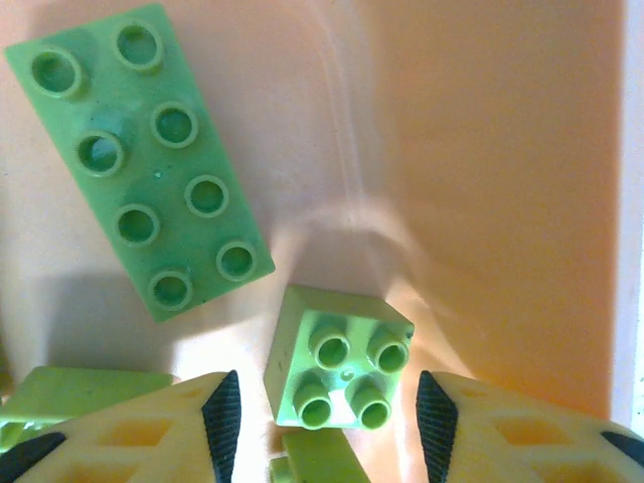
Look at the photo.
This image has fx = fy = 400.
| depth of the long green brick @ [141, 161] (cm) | 8.1 |
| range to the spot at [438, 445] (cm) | 8.0 |
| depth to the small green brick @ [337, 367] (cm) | 9.6 |
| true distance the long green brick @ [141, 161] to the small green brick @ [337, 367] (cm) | 6.4 |
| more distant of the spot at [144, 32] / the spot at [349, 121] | spot at [349, 121] |
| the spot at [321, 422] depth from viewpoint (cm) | 9.9 |
